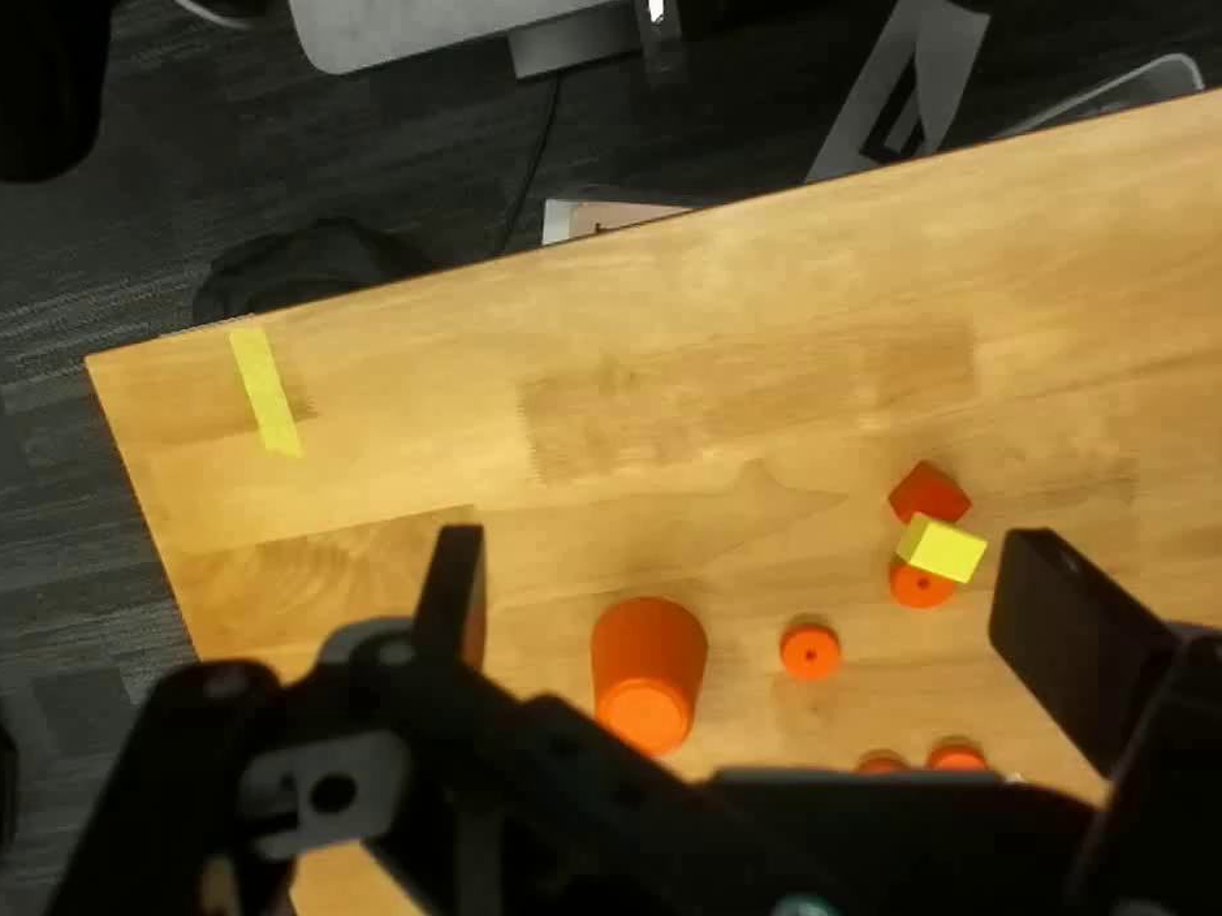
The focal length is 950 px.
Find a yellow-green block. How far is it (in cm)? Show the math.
Position in the image: (941, 549)
Edges: (905, 534), (976, 564)
Apparent size = √((976 − 905)² + (564 − 534)²) = 77 px
Actual size ≈ 4.0 cm
Distance from the camera = focal length × actual size / apparent size = 950 × 4.0 / 77 = 49.4 cm
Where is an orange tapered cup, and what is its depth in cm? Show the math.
Position in the image: (646, 634)
Edges: (593, 663), (700, 685)
Apparent size = √((700 − 593)² + (685 − 663)²) = 109 px
Actual size ≈ 6.7 cm
Distance from the camera = focal length × actual size / apparent size = 950 × 6.7 / 109 = 58.4 cm
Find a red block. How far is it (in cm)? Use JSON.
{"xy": [929, 495], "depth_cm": 55.6}
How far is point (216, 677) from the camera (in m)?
0.11
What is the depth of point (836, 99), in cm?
122.5
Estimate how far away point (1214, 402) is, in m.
0.54
